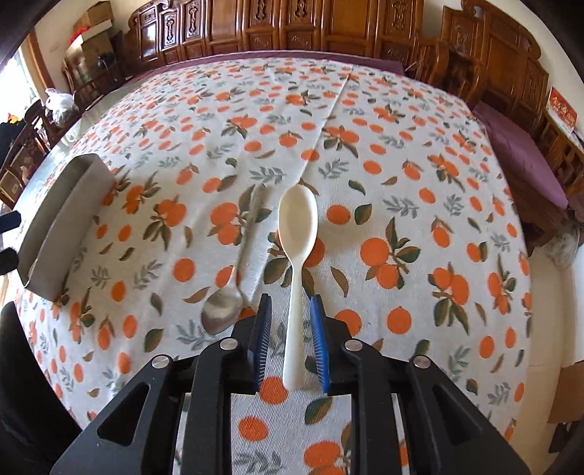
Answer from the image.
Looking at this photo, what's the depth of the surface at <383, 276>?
Approximately 16.8 cm.
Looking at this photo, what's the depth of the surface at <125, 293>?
Approximately 16.9 cm.
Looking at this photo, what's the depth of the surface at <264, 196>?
Approximately 21.0 cm.
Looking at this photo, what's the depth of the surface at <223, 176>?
Approximately 22.7 cm.
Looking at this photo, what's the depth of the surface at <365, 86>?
Approximately 33.7 cm.
